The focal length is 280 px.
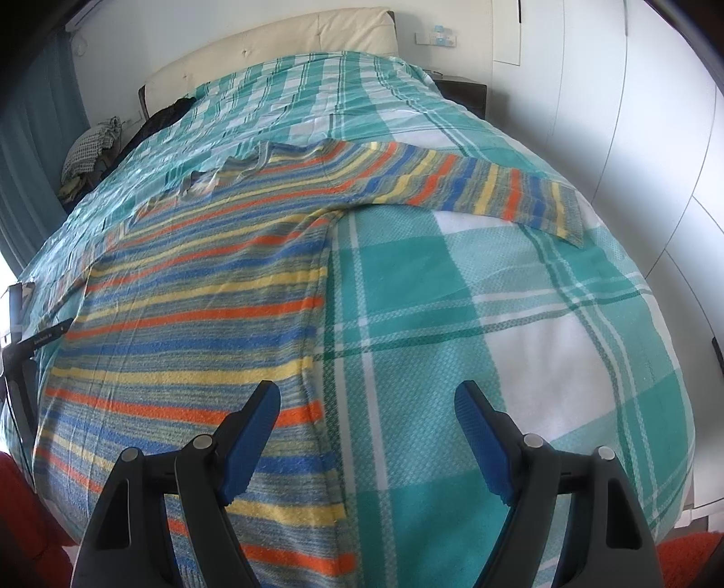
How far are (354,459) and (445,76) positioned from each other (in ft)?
5.811

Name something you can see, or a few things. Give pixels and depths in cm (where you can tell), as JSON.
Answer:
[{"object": "cream headboard", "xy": [281, 45]}, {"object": "striped knit sweater", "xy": [195, 308], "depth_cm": 19.5}]

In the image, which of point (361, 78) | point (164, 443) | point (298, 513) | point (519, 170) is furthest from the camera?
point (361, 78)

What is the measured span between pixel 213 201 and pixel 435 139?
1.007 ft

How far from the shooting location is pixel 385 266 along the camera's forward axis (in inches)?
8.05

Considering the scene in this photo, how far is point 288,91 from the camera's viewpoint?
34.04 inches

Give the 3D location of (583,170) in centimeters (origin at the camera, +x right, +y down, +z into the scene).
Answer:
(87.4, -56.1, 76.0)

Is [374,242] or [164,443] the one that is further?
[374,242]

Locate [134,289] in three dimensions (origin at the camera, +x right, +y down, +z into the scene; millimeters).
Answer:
(-252, -22, 224)

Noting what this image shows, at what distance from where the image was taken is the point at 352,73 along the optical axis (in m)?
0.900

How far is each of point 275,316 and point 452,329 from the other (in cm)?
11.8

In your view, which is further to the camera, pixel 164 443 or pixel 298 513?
pixel 164 443

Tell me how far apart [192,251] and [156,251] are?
79 millimetres

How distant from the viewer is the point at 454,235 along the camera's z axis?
217 mm

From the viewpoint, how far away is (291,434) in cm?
13.1

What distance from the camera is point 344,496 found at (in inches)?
4.52

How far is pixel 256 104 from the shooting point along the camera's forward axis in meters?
0.858

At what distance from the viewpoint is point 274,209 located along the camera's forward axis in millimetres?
264
